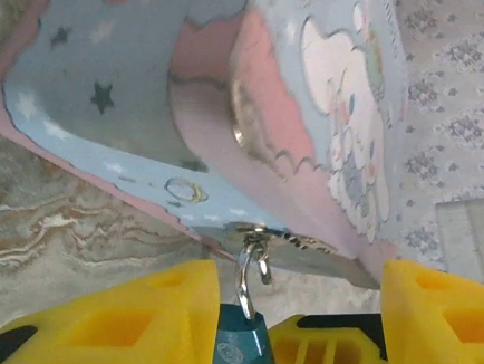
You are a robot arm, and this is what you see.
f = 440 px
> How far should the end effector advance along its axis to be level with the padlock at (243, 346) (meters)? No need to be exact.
0.02 m
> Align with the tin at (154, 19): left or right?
left
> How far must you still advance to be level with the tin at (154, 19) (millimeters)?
25 mm
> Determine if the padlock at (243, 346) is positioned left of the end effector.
yes
